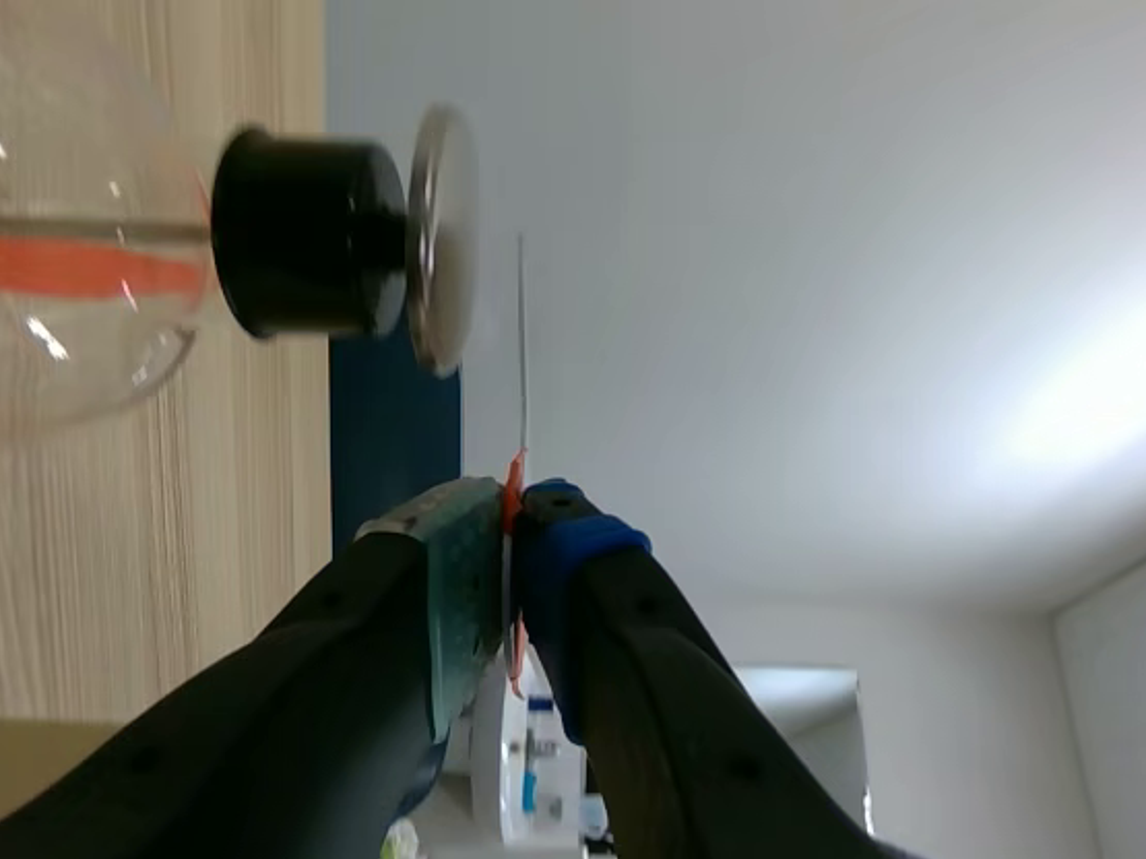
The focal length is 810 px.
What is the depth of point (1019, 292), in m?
1.365
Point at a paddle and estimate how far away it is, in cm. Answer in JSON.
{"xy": [521, 352], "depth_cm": 156.3}
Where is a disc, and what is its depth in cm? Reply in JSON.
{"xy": [438, 236], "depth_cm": 13.5}
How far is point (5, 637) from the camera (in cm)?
24.7
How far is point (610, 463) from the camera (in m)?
1.938
